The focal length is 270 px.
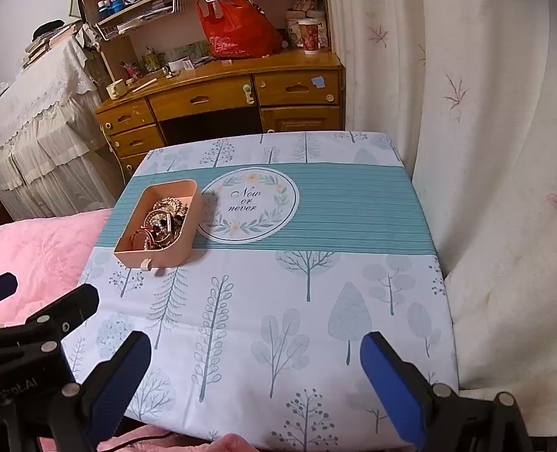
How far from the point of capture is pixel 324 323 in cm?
33.3

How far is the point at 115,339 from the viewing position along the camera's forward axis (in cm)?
33.7

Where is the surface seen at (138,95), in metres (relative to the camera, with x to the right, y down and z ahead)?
(-0.616, -0.622, 0.995)

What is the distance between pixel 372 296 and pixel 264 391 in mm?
195

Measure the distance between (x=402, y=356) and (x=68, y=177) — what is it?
1.797 meters

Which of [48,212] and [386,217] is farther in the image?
[48,212]

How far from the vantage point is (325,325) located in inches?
12.99

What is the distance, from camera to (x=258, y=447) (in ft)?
0.763

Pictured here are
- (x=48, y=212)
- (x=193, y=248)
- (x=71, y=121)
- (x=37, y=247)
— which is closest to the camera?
(x=193, y=248)

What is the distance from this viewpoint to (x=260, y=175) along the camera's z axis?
0.551 metres

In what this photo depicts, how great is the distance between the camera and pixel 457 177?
0.303 metres

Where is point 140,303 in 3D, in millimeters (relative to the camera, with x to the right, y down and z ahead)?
(-226, 122, 379)

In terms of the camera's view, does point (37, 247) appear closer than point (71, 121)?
Yes

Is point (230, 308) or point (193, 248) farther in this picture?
point (193, 248)

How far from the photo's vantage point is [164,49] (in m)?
1.257

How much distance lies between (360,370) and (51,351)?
0.321 m

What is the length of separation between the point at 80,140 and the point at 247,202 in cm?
121.8

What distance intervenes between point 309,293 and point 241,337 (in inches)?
4.44

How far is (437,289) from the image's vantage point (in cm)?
34.1

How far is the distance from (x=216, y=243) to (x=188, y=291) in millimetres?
97

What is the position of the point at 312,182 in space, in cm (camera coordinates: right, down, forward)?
(6.7, -8.7, 51.8)

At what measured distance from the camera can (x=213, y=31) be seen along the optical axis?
3.035 ft

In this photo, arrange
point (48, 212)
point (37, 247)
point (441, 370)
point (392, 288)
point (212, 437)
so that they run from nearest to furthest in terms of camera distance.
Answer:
point (212, 437) < point (441, 370) < point (392, 288) < point (37, 247) < point (48, 212)
